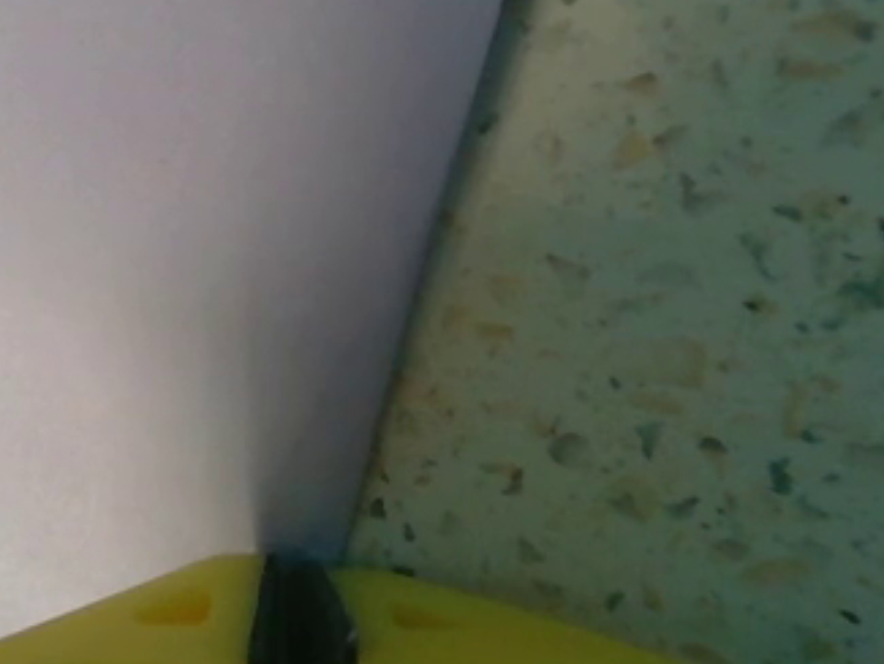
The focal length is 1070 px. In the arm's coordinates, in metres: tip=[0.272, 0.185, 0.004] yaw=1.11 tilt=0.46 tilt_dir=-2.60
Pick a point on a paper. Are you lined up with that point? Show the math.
Paper: pixel (12, 69)
Where the gripper would land: (302, 608)
Gap right in the image ≈ -0.027 m
Gap up in the image ≈ 0.047 m
Image right, in the arm's axes = (cos(yaw), sin(yaw)) = (cos(1.11), sin(1.11)) = (0.445, 0.896)
Image up, in the arm's axes = (-sin(yaw), cos(yaw)) = (-0.896, 0.445)
Move = gap right × image right + gap up × image up = -0.027 × (0.445, 0.896) + 0.047 × (-0.896, 0.445) = (-0.054, -0.003) m
Target = tip + move = (0.272, 0.185) + (-0.054, -0.003) = (0.218, 0.182) m
Distance to move = √((-0.054)² + (-0.003)²) = 0.054 m
Lined up (within 0.02 m)? 0.054 ≥ 0.02, so no
